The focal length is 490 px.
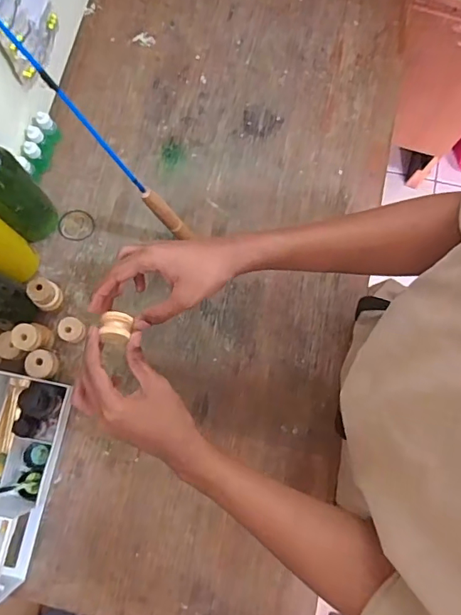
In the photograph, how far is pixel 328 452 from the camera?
60.7 centimetres

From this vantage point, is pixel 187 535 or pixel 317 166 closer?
pixel 187 535

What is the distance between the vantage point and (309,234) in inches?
17.87

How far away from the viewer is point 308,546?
1.328 ft

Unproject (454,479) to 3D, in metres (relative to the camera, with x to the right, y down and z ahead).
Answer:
(0.131, 0.100, 0.288)

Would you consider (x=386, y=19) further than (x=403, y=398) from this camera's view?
Yes

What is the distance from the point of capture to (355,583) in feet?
1.245

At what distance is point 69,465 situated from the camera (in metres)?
0.606

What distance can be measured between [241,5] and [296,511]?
2.376ft

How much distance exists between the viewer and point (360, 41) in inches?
29.12

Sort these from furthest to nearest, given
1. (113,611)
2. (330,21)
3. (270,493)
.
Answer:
1. (330,21)
2. (113,611)
3. (270,493)

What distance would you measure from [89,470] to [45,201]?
34.8 centimetres

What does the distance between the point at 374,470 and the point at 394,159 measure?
3.900ft

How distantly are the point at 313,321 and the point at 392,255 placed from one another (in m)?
0.221

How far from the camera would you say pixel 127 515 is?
59.3 cm

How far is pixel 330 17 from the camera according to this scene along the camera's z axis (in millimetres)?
748

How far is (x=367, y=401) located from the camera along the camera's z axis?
0.411 metres

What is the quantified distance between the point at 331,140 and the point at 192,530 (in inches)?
21.95

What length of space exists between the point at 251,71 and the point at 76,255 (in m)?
0.378

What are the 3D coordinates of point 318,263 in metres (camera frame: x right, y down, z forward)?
(0.085, -0.043, 0.467)

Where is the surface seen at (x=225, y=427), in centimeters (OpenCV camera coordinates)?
(-0.6, 14.9, 61.3)

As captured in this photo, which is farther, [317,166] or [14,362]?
[317,166]

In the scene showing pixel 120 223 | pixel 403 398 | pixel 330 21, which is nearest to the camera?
pixel 403 398
